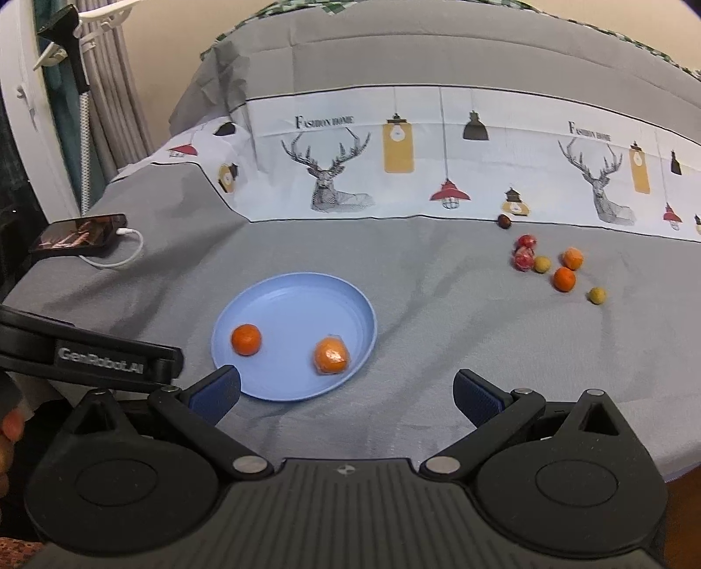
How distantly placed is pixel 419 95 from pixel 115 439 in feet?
2.43

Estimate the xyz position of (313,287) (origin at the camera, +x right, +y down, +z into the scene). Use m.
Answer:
(-0.047, -0.009, 0.458)

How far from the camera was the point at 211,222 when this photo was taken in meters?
0.54

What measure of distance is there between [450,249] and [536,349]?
0.23 metres

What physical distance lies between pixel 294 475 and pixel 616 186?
0.86m

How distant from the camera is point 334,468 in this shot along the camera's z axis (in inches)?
2.26

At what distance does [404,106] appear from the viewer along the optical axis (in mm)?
614

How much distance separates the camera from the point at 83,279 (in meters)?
0.30

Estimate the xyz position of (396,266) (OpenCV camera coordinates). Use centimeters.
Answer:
(7.5, -4.1, 49.8)

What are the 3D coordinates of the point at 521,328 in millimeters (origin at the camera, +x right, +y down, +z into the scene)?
(224, 46, 379)

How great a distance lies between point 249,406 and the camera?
13.12 inches

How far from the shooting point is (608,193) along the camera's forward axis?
552mm

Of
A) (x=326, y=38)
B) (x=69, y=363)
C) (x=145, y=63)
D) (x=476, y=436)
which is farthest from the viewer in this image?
(x=145, y=63)

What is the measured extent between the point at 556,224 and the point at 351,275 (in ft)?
1.41

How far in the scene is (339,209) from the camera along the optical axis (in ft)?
2.09

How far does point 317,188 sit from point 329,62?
30.1 centimetres

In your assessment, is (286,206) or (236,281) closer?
(236,281)

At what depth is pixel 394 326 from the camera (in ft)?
1.33

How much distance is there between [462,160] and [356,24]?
1.301 ft

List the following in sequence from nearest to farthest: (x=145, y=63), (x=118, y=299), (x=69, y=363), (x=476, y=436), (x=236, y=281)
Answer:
(x=476, y=436) → (x=69, y=363) → (x=118, y=299) → (x=236, y=281) → (x=145, y=63)

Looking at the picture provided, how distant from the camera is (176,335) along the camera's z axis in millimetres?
402

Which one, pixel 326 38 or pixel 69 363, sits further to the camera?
pixel 326 38

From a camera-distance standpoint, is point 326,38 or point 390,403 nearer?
point 390,403
